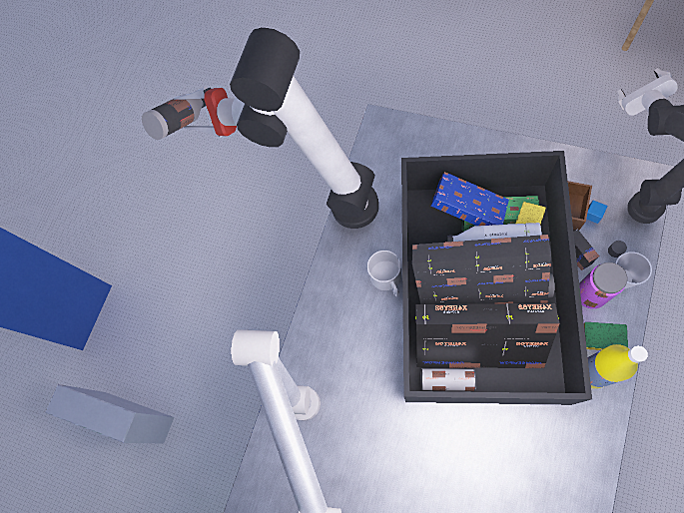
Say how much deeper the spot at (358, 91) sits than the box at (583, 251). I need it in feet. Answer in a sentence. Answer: The spot at (358, 91) sits 3.9 feet further back.
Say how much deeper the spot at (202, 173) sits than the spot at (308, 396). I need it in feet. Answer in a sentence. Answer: The spot at (202, 173) sits 4.1 feet further back.
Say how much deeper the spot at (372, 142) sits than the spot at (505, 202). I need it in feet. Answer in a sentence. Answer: The spot at (372, 142) sits 0.8 feet further back.
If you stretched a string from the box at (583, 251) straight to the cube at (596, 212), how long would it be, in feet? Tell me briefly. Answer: Just about 0.4 feet.
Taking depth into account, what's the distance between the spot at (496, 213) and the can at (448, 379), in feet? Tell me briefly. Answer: Close to 1.4 feet.
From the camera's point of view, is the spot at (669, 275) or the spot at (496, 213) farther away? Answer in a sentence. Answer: It's the spot at (669, 275).
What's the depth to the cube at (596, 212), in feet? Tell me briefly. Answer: About 4.7 feet from the camera.
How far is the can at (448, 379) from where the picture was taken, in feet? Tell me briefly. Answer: Roughly 4.4 feet.
